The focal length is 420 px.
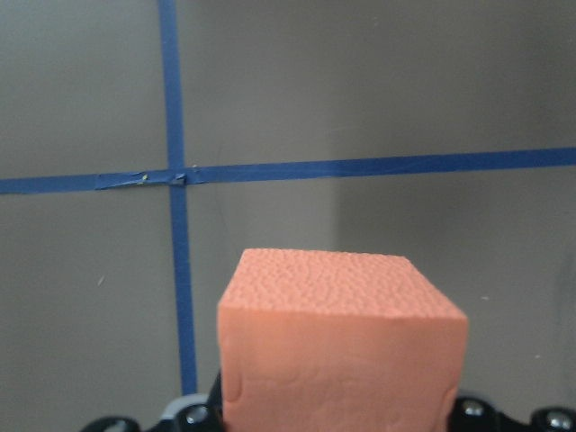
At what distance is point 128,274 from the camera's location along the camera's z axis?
9.94 inches

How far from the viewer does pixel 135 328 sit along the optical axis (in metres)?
0.254

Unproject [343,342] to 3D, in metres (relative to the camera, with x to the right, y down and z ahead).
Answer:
(0.013, 0.029, 0.098)

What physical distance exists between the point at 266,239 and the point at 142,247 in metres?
0.075

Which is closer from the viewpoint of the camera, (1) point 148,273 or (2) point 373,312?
(2) point 373,312

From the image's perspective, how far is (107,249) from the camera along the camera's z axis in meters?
0.252

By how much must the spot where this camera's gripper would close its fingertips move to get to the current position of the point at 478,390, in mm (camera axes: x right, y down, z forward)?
(97, 42, 79)

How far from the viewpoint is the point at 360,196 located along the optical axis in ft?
0.784

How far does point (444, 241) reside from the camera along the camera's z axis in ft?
0.777

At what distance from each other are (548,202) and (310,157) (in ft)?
0.442

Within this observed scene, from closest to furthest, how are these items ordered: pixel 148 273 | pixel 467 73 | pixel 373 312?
pixel 373 312 < pixel 467 73 < pixel 148 273

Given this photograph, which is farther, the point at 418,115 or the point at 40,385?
the point at 40,385

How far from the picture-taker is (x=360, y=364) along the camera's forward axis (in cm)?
9.8

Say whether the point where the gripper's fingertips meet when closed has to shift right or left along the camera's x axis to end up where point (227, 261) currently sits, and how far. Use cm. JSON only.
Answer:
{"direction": "left", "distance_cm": 4.9}

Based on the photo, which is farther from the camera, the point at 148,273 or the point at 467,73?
the point at 148,273

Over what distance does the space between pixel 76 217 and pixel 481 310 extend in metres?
0.244

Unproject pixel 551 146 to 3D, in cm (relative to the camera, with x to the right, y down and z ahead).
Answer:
(14.4, -3.9, 22.9)

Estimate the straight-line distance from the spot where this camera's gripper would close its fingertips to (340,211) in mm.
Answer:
102

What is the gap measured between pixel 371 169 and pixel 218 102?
96 millimetres

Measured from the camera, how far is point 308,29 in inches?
9.27

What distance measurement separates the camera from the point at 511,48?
22.8 centimetres

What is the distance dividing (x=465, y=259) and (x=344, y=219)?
2.84 inches

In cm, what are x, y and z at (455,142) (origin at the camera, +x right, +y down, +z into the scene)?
(9.3, -4.2, 23.3)

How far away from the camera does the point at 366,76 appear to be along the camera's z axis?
0.235 m

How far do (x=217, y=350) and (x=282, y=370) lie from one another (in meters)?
0.162

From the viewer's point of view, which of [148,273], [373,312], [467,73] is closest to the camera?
[373,312]

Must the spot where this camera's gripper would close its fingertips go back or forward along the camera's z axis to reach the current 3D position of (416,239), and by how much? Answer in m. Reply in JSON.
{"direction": "forward", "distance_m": 0.078}
